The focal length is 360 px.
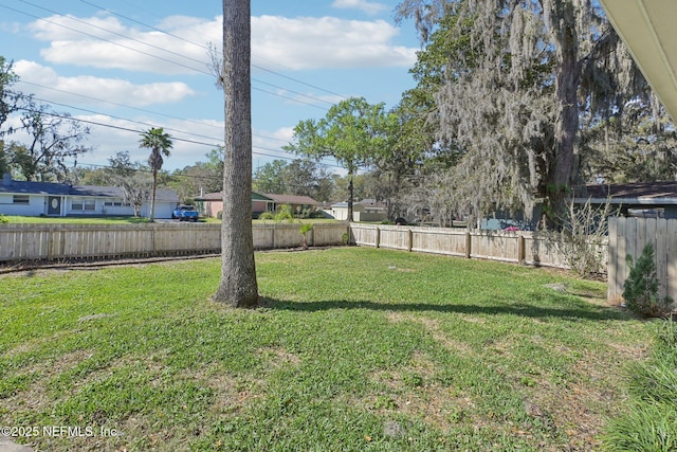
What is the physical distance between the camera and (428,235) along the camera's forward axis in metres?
12.8

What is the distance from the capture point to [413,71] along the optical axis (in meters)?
16.3

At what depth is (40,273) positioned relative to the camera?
24.2 ft

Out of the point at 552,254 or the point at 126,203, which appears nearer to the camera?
the point at 552,254

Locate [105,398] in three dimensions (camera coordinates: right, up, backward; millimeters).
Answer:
(-1724, -1275, -2680)

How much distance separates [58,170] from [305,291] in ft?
133

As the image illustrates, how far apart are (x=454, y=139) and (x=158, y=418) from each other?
39.0 ft

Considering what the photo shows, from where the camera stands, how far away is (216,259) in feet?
32.9

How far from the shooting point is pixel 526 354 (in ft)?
12.4

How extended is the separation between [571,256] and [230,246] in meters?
8.28

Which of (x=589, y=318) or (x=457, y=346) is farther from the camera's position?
(x=589, y=318)

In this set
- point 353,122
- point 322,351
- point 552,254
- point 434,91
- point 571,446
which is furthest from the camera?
point 353,122

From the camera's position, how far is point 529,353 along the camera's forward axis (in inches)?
150

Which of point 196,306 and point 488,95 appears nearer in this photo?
point 196,306

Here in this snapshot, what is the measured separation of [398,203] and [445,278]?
65.9 ft

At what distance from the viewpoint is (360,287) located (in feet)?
22.0

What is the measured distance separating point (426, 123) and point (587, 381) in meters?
11.6

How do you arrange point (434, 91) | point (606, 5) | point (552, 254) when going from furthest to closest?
point (434, 91) → point (552, 254) → point (606, 5)

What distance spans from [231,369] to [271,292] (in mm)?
2834

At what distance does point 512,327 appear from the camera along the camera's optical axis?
15.2 feet

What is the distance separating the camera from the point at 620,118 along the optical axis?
12.0 meters

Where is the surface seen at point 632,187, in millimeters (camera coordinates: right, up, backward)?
(12009, 1558, -14828)

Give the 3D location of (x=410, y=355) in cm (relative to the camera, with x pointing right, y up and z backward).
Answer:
(73, -131, -367)
